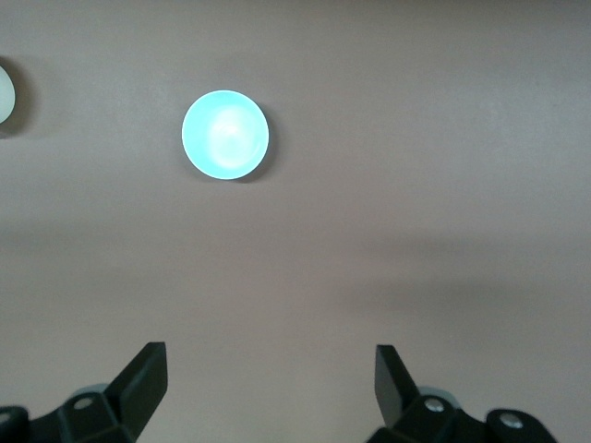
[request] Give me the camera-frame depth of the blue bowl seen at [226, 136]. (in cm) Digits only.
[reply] 52.6
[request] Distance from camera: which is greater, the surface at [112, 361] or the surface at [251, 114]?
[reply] surface at [112, 361]
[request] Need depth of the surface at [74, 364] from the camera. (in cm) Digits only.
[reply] 59.5
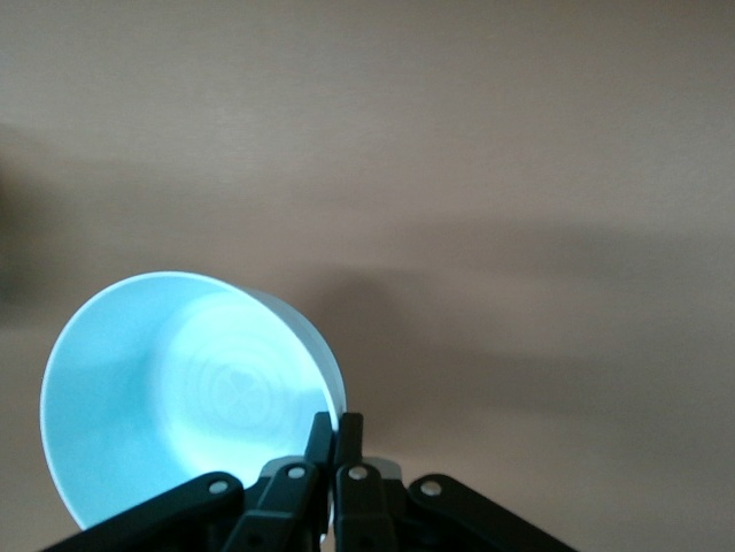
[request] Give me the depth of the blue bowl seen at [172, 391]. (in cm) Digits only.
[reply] 19.3
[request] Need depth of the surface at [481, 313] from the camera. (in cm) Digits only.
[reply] 26.5
